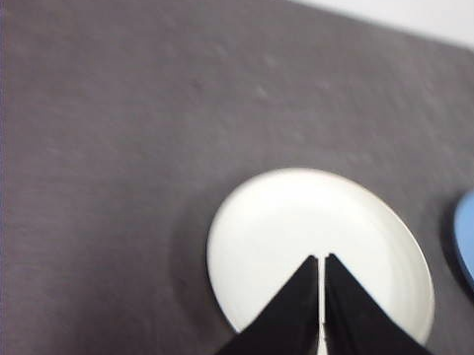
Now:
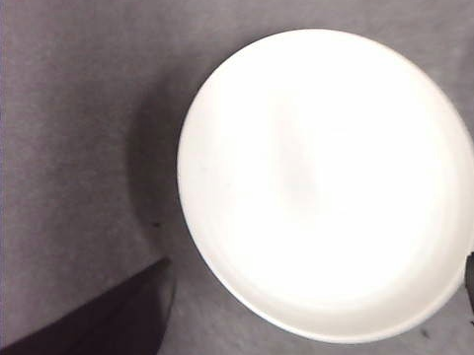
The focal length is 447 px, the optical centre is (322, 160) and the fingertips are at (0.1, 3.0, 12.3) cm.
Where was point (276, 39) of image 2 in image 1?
[291, 172]
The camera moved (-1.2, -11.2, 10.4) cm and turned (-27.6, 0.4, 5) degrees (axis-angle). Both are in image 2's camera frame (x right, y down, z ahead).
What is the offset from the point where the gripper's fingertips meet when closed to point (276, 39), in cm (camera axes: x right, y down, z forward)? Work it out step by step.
Same point in image 1: (291, 172)
Lens distortion: small
With the camera's turn undone = (291, 172) rotated by (27.6, -0.4, -5) degrees = (275, -55)
Disparity in y = -55 - 39 = -94 px
Pixels from centre = -55 - 160 = -215 px
Depth = (focal length * move down - pixels from centre * move ahead) / disparity = (447 * (-11.2) - (-215) * 10.4) / (-94) = (-5006.4 - (-2236)) / (-94) = -2770.4 / (-94) = 29.5 cm
Right of the camera = (x - centre x) * depth / focal length = (276 - 322) * 29.5 / 447 = -3.0 cm
Down from the camera = (y - centre y) * depth / focal length = (39 - 160) * 29.5 / 447 = -8.0 cm
Offset = (right, down, depth) - fingertips = (-3.0, -8.0, 29.5) - (0.1, 3.0, 12.3) = (-3.1, -11.0, 17.2) cm
Between the fingers? no
